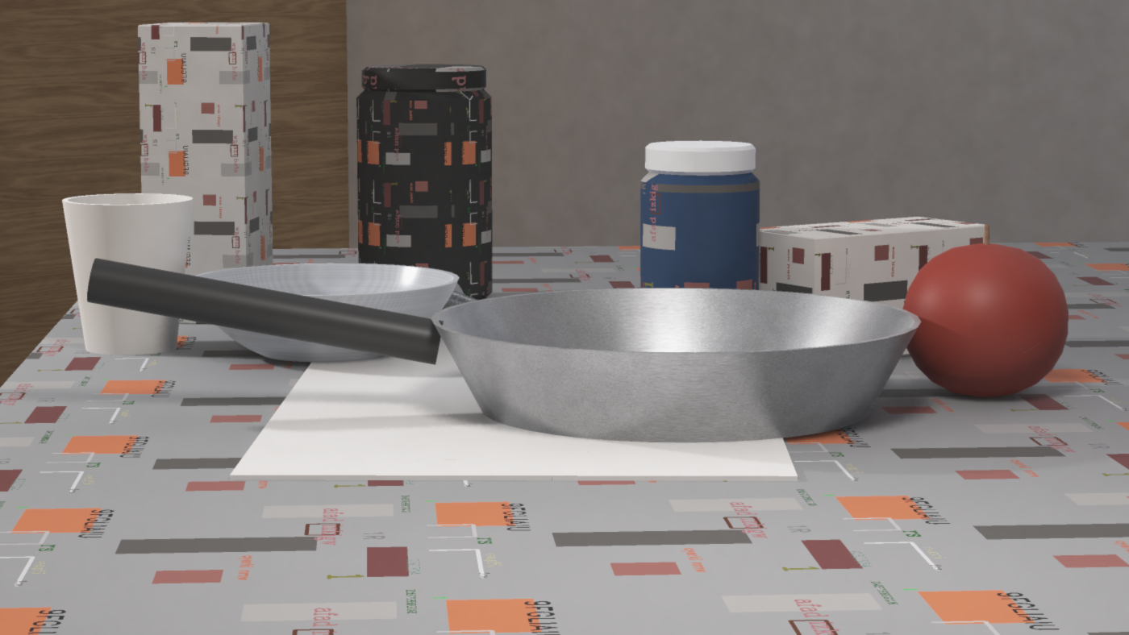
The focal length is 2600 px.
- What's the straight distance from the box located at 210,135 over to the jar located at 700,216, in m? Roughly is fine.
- 0.3 metres.
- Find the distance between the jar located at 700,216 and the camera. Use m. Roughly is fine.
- 1.4 metres.
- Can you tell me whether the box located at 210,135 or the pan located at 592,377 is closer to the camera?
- The pan.
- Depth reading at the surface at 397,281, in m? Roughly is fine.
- 1.5 metres.
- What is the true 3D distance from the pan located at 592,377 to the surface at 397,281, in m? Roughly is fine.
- 0.4 metres.
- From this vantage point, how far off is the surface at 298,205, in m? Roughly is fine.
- 5.5 metres.
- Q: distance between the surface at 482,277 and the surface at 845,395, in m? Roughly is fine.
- 0.5 metres.
